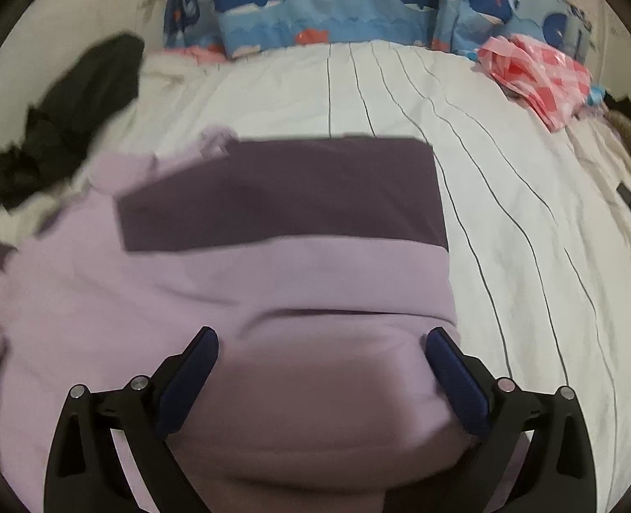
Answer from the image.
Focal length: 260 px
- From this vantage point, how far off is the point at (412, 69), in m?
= 0.404
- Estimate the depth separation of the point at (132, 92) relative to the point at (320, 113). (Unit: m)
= 0.064
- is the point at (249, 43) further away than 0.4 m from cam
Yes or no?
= yes
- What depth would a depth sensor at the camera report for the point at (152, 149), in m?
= 0.360
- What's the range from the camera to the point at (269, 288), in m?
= 0.115
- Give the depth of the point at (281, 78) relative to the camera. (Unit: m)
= 0.433
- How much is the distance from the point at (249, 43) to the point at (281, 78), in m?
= 0.321
